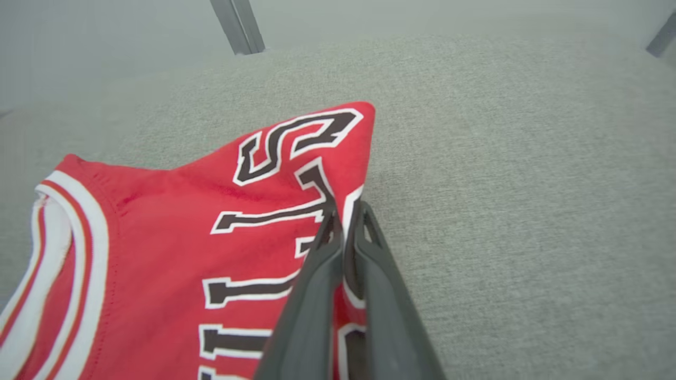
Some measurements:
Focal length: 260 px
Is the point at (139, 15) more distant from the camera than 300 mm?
yes
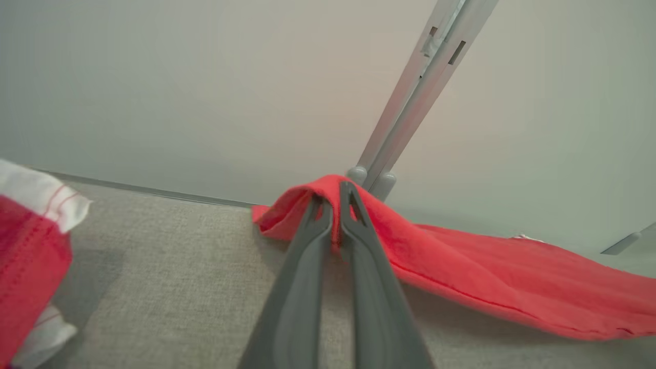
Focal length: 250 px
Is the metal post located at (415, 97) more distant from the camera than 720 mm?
no
